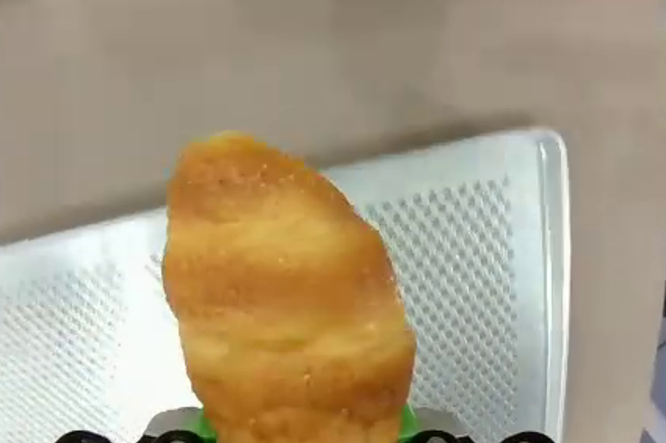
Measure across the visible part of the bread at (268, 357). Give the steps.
Actual span ≈ 4.2 cm
Endpoints: (190, 377), (407, 322)
Span in the image = √((407 − 190)² + (377 − 322)²) = 224 px
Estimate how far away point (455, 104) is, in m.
0.27
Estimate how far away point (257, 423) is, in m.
0.09
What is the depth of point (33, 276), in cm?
28.7
